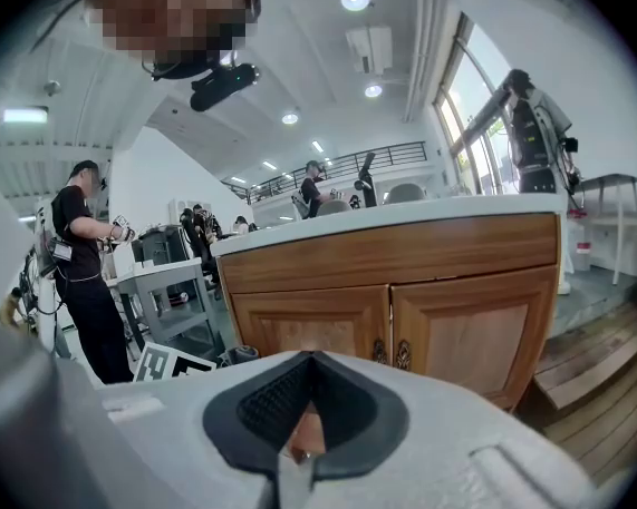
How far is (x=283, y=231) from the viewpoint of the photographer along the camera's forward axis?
245 mm

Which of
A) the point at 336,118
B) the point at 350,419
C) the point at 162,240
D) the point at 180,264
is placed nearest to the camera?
the point at 350,419

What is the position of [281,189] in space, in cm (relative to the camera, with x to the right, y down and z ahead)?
(-137.5, -246.2, 614.2)

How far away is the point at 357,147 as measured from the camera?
17.597 feet

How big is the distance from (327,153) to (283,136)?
1604mm

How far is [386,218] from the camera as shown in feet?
0.665

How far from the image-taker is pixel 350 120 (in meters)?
4.837

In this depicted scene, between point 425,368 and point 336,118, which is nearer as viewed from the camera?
point 425,368

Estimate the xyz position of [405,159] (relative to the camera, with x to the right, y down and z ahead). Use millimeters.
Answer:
(2990, -3306, 5139)

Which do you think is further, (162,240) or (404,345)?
(162,240)

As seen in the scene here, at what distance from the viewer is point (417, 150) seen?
4902 millimetres

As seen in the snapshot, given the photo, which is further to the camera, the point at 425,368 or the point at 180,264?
the point at 180,264

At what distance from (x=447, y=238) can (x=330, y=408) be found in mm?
216

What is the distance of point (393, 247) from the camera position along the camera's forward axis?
0.203 metres

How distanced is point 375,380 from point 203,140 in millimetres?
6541

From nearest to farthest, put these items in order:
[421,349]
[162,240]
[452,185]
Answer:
[421,349]
[162,240]
[452,185]

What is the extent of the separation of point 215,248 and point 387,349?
33.8 cm

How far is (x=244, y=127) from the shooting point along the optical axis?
14.406ft

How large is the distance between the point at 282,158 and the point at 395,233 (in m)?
6.726

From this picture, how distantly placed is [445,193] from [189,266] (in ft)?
19.704

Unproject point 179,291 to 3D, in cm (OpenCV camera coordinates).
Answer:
(-176.4, 43.7, 172.9)

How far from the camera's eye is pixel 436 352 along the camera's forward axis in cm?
19.8

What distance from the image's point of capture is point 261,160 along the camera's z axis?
18.483ft
